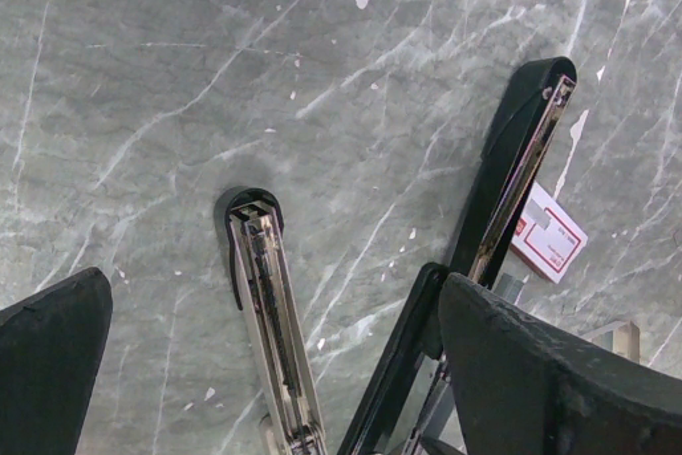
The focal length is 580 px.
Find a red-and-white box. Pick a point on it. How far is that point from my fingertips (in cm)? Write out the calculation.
Where the fingertips would meet: pixel (272, 277), depth ≈ 14.9 cm
Red-and-white box: pixel (548, 240), depth ≈ 36.5 cm
Forward = object depth - fingertip depth = 36.5 - 14.9 = 21.6 cm
Right of the fingertips ≈ 16.8 cm
Down from the fingertips ≈ 0.2 cm
Straight-line distance = sqrt(forward^2 + right^2 + down^2) = sqrt(21.6^2 + 16.8^2 + 0.2^2) = 27.4 cm
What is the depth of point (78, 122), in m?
0.25
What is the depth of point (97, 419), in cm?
28.6
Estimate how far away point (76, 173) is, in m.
0.26
